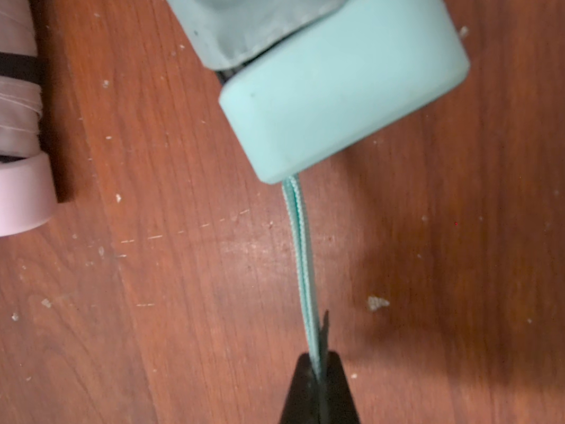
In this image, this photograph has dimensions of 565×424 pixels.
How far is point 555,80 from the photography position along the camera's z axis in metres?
0.075

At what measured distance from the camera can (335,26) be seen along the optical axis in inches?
2.47

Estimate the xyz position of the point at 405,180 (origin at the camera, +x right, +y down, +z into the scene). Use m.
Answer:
(0.035, -0.008, 0.096)

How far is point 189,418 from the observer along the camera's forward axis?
0.162 m

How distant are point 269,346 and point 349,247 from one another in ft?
0.159

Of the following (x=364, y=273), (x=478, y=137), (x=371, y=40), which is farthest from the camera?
(x=364, y=273)

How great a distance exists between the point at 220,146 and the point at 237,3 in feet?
0.176

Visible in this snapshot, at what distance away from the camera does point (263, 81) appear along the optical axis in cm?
7.0

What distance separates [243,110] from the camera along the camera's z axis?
0.073 m

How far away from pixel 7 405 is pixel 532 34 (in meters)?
0.275

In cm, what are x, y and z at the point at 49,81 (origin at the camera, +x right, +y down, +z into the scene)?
(-8.4, -4.5, 13.7)

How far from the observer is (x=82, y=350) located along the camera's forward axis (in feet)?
0.578

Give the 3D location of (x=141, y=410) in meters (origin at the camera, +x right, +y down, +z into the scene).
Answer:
(-0.060, 0.079, 0.173)

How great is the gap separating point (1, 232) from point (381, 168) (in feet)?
0.416

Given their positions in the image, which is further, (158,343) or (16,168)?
(158,343)

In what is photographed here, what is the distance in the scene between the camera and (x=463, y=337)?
10.3 centimetres

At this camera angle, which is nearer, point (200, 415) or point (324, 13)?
point (324, 13)

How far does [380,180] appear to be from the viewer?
99 mm

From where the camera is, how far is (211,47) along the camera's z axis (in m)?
0.072

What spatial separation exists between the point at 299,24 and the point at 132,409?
17.1 cm

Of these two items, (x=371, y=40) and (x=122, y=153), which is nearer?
(x=371, y=40)

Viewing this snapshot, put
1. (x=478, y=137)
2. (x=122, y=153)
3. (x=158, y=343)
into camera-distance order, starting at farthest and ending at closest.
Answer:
(x=158, y=343) → (x=122, y=153) → (x=478, y=137)
